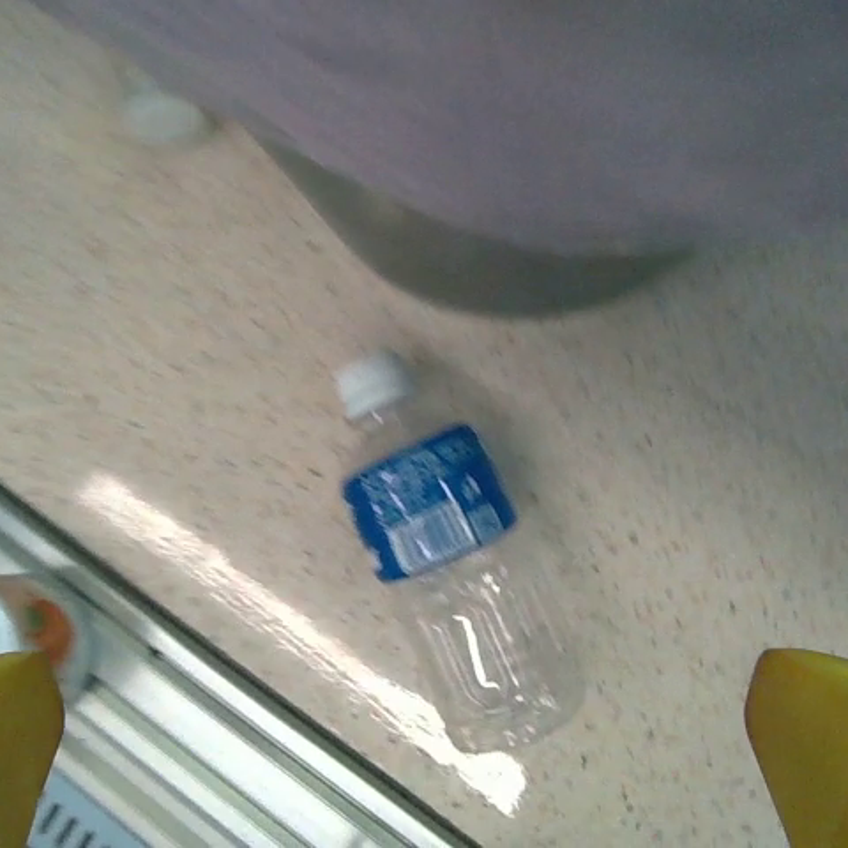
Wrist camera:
The side-to-side move that centers the gripper on the blue-labelled bottle seen at (442,529) is 1.7 cm to the right.
Along the gripper's pointing direction, the blue-labelled bottle seen at (442,529) lies ahead of the fingertips by 14.7 cm.
